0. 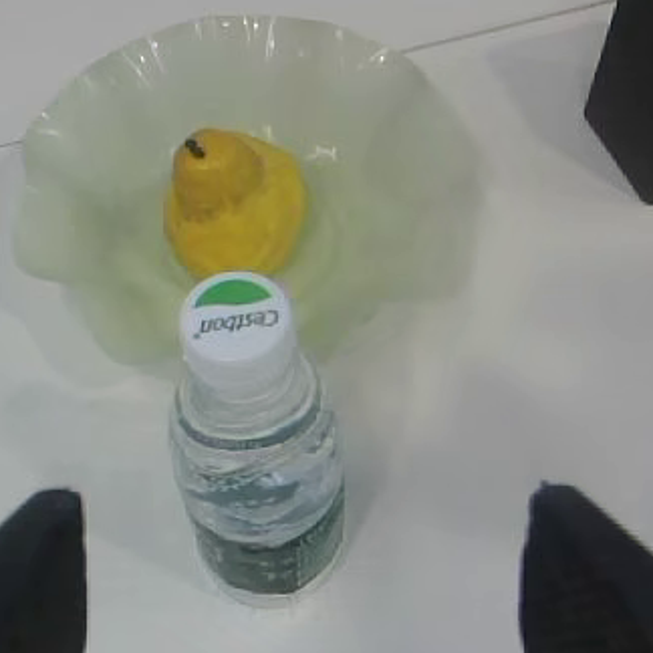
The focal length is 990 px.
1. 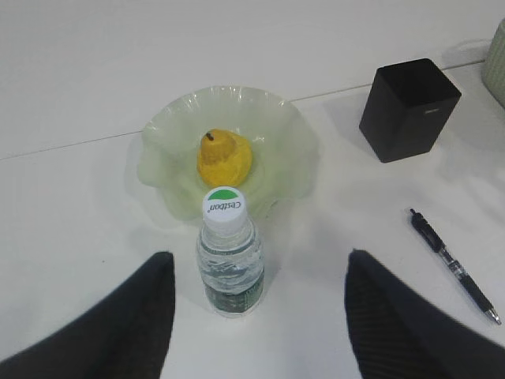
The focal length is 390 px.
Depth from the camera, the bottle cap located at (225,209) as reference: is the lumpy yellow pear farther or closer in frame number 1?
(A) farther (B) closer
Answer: (A)
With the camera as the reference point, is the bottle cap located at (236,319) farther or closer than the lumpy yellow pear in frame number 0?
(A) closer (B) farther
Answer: (A)
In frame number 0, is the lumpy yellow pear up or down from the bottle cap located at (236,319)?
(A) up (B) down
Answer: (A)
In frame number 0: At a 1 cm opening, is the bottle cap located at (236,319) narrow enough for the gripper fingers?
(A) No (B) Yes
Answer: (A)
